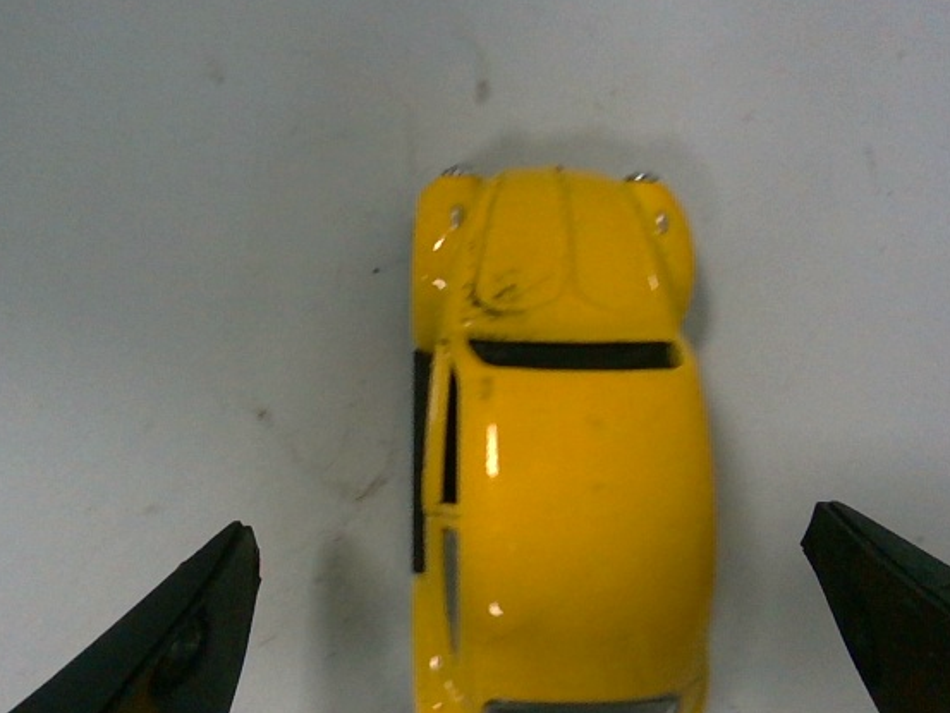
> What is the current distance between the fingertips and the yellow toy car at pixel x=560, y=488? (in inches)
0.8 in
